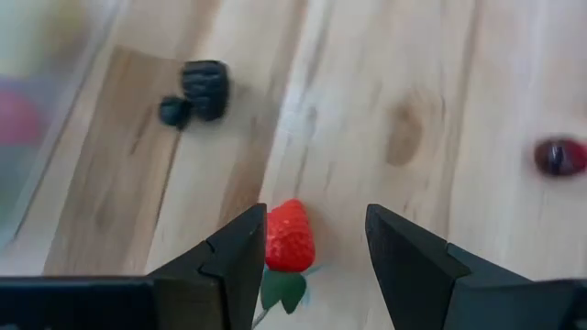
Query: If a cursor that belongs on the strawberry at x=290, y=250 sat on the small red cherry at x=559, y=152 instead, which way would it be off, right or left?
A. right
B. left
Result: A
Query: Viewed in portrait after an anticlockwise quarter-turn, does the small red cherry at x=559, y=152 lie toward the bottom or top?
A. bottom
B. top
Result: B
